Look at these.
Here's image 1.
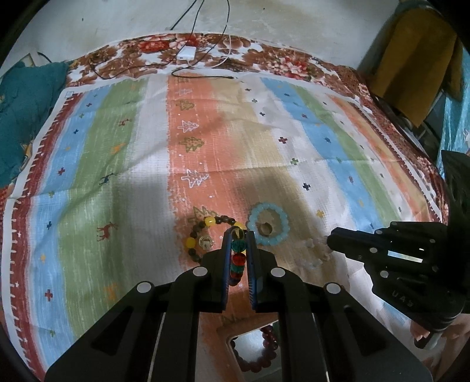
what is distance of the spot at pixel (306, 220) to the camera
~273 mm

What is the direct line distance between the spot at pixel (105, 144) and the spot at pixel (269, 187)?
~319 mm

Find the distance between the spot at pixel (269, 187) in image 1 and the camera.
~294 mm

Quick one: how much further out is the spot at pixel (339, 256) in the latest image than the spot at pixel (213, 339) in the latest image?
~84 mm

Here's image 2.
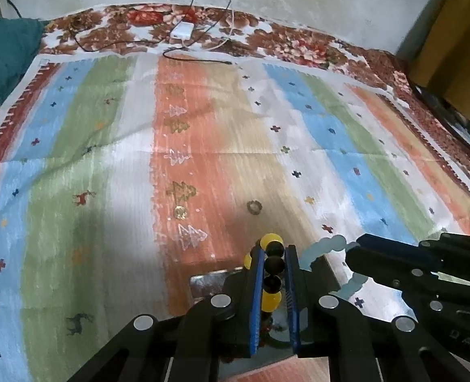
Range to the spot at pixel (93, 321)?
~194 mm

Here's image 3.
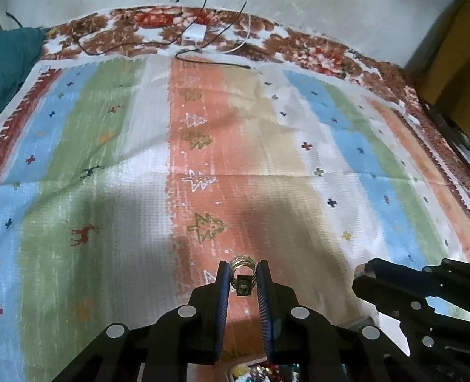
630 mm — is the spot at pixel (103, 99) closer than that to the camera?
yes

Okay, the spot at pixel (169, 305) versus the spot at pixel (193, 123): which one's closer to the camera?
the spot at pixel (169, 305)

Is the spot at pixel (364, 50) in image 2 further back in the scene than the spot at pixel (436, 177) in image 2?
yes

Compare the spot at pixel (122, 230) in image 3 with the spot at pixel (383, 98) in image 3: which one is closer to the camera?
the spot at pixel (122, 230) in image 3

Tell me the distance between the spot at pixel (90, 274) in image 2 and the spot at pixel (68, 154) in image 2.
~202 mm

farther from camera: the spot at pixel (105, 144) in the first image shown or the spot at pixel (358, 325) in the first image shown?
the spot at pixel (105, 144) in the first image shown

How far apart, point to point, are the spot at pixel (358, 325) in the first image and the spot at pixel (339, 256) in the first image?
~235 mm

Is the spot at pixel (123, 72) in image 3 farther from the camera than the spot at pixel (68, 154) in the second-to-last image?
yes

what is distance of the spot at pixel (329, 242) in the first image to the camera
~152 mm

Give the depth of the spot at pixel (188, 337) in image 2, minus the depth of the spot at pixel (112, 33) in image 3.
-469 mm

